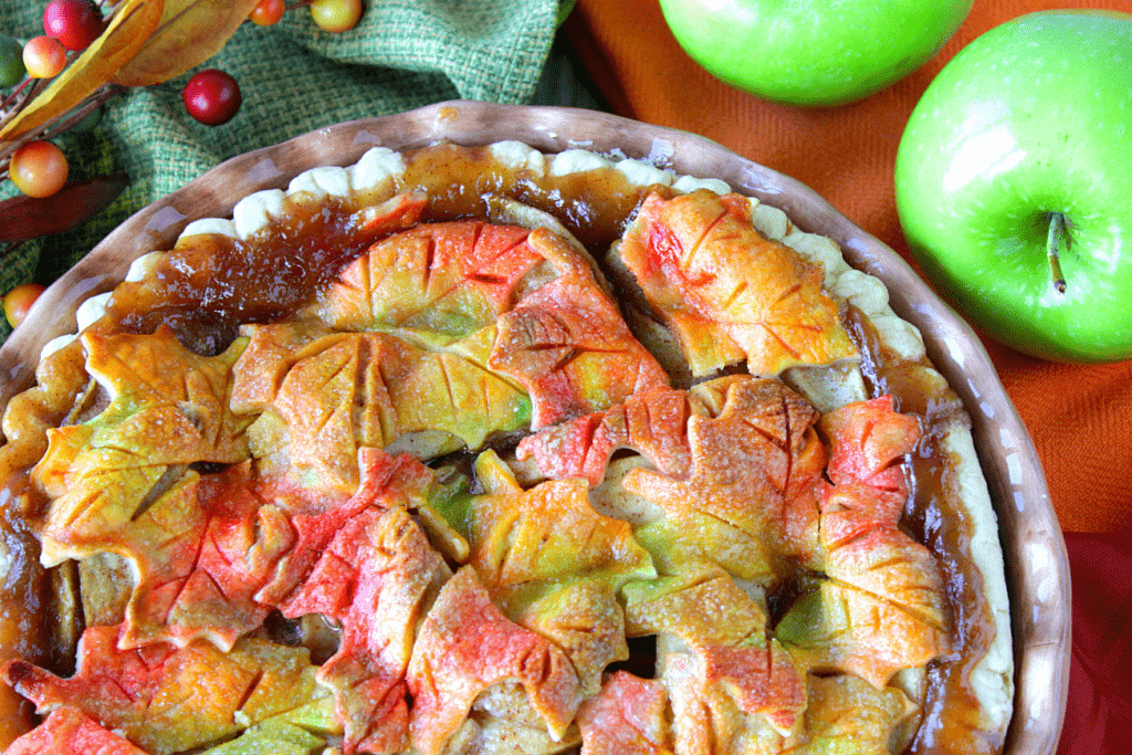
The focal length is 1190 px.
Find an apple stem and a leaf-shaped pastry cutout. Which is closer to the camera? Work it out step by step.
Apple stem: pixel (1056, 249), depth ~ 27.0 cm
Leaf-shaped pastry cutout: pixel (366, 395), depth ~ 24.1 cm
Depths: 24.1 < 27.0
Closer: leaf-shaped pastry cutout
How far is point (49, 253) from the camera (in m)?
0.32
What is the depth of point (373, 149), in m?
0.27
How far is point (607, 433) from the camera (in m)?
0.24
